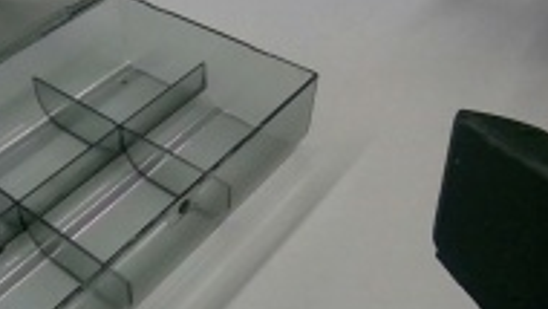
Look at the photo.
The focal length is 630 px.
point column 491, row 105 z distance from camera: 34.0 centimeters
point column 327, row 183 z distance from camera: 29.2 centimeters
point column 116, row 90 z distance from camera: 32.8 centimeters
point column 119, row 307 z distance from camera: 22.1 centimeters
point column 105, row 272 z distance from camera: 19.6 centimeters
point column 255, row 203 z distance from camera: 28.0 centimeters
